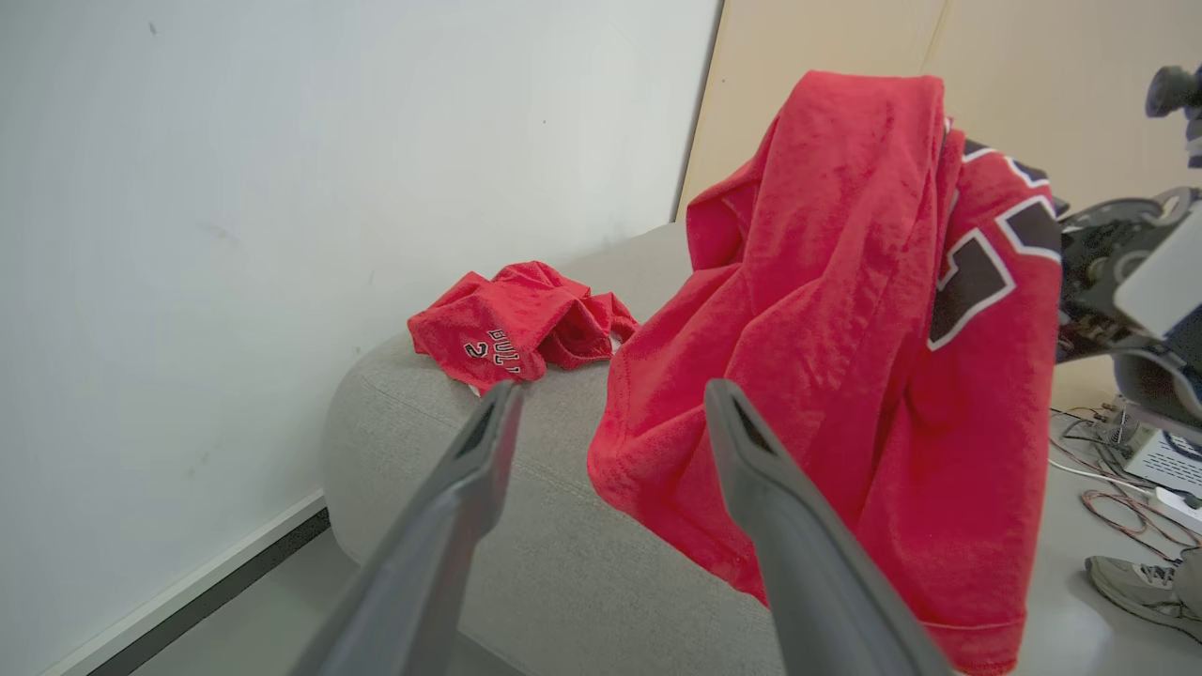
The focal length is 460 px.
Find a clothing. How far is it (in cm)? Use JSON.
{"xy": [523, 320], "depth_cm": 40.9}
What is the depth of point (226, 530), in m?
0.52
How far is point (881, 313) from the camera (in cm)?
17.0
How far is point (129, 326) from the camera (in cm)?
37.4
